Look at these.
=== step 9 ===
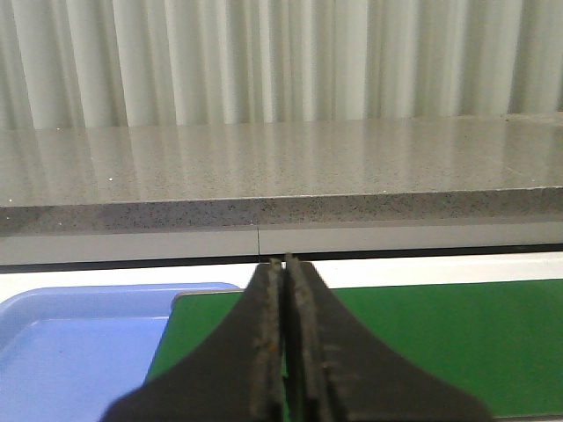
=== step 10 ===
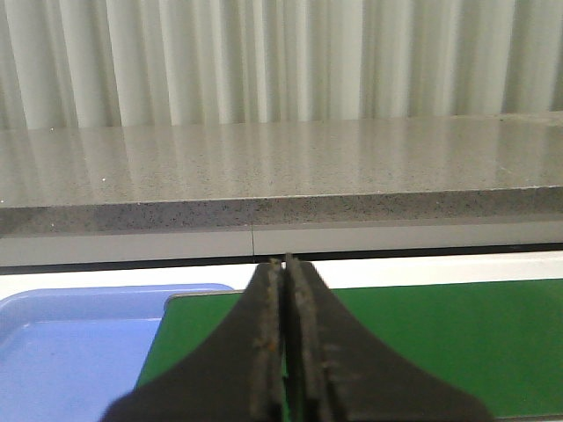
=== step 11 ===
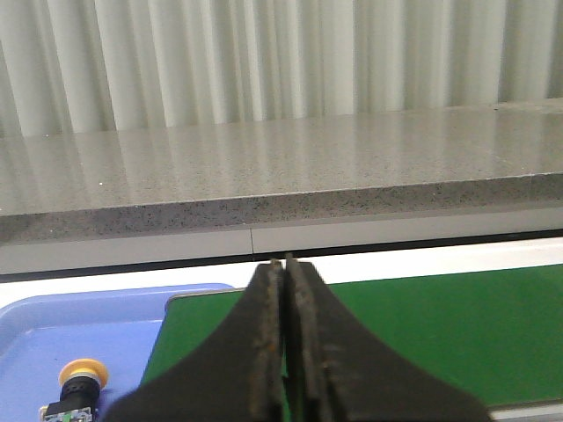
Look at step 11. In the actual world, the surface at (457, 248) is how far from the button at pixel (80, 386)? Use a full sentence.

The real-world distance between the surface at (457, 248) and the button at pixel (80, 386) is approximately 472 millimetres.

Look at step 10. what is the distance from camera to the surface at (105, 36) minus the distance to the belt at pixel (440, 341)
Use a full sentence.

Behind the belt at pixel (440, 341), at a greater camera distance, sits the surface at (105, 36), by 749 millimetres.

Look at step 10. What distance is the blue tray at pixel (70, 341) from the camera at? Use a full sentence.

Looking through the camera, the blue tray at pixel (70, 341) is about 449 millimetres away.

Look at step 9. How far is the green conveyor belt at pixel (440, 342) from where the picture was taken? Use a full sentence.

From the lens, the green conveyor belt at pixel (440, 342) is about 321 millimetres away.

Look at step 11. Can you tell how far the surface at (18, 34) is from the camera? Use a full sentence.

The surface at (18, 34) is at a depth of 1027 millimetres.

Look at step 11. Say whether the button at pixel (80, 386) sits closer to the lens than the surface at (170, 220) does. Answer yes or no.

yes

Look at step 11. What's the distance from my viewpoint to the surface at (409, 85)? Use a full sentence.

The estimated depth of the surface at (409, 85) from the camera is 1074 millimetres.

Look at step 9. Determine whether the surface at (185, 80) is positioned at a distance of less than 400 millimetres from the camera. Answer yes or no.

no

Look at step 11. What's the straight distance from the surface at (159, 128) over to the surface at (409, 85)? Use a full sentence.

The Euclidean distance from the surface at (159, 128) to the surface at (409, 85) measures 634 millimetres.

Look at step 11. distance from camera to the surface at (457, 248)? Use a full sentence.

The distance between the camera and the surface at (457, 248) comes out to 587 millimetres.

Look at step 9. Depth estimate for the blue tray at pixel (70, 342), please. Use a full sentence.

The camera sees the blue tray at pixel (70, 342) at a depth of 450 millimetres.

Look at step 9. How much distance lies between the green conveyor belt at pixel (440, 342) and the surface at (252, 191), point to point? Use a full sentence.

The straight-line distance between the green conveyor belt at pixel (440, 342) and the surface at (252, 191) is 334 millimetres.

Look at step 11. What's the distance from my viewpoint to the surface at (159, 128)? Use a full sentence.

The distance between the camera and the surface at (159, 128) comes out to 1094 millimetres.

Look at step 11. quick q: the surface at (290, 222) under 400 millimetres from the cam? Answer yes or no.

no

